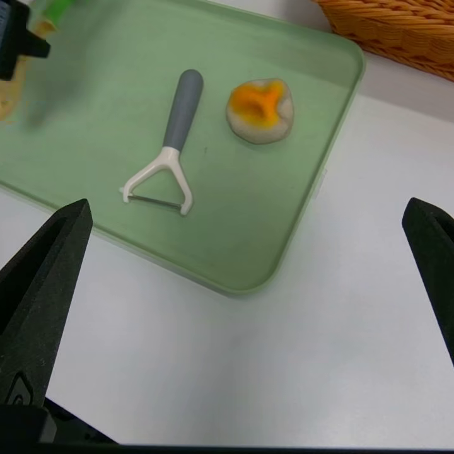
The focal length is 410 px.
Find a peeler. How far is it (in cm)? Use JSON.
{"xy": [189, 87], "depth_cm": 38.9}
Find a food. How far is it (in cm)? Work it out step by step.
Pixel: (259, 104)
Edge pixels: (226, 115), (293, 108)
Apparent span = √((293 - 226)² + (115 - 108)²) = 67 px
True span ≈ 5.9 cm
Distance from the camera = focal length · true span / apparent span = 410 · 5.9 / 67 = 36.1 cm
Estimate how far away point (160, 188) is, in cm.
38.4
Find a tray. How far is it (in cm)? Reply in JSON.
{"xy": [79, 137], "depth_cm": 41.5}
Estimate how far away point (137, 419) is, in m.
0.327
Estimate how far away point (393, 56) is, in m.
0.381
